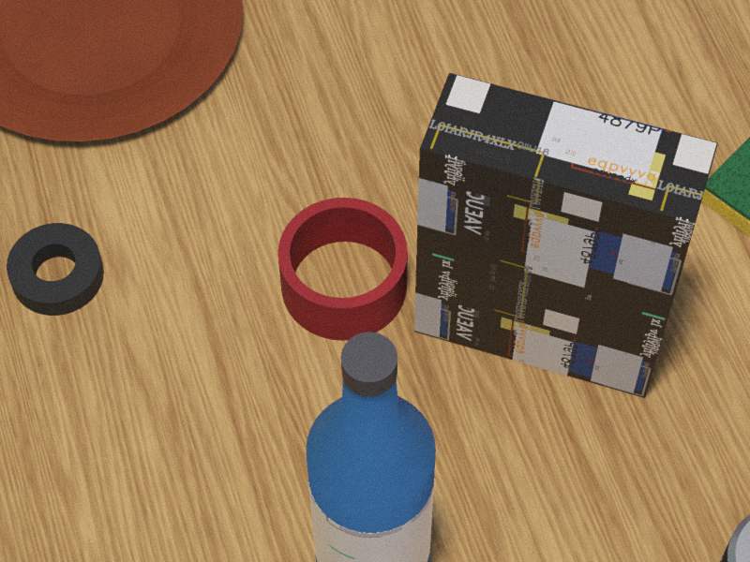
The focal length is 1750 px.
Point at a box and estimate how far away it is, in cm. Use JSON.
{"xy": [553, 231], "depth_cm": 110.4}
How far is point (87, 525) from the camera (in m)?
1.201
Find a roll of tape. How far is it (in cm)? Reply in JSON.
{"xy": [45, 249], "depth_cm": 129.7}
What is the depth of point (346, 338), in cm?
127.1
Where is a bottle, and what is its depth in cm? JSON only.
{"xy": [370, 465], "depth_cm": 98.6}
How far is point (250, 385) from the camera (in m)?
1.255
